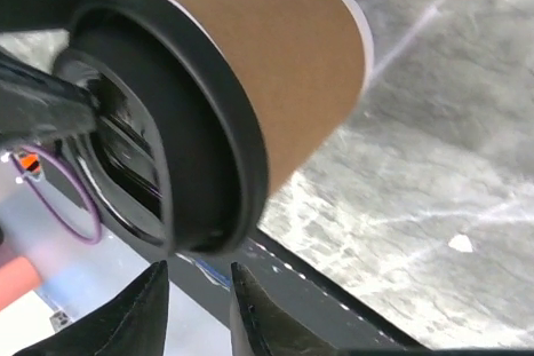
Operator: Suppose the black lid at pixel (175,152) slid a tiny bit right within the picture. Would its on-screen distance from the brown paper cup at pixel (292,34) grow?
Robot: no
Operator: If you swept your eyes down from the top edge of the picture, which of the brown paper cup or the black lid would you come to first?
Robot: the brown paper cup
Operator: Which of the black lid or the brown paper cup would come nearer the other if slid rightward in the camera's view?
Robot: the black lid
